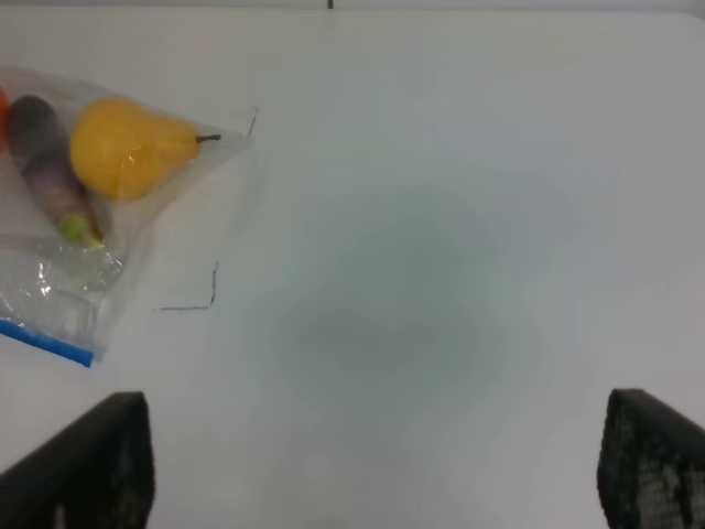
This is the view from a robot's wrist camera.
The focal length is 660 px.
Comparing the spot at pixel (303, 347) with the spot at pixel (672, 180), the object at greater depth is the spot at pixel (672, 180).
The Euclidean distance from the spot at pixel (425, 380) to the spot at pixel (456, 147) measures 8.7 in.
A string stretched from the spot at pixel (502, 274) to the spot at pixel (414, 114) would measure 7.4 in.
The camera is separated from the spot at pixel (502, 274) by 18.5 in.
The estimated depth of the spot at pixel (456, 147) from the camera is 21.8 in.
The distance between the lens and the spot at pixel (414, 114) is 23.0 in.
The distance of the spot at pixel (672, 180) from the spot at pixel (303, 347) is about 12.2 in.
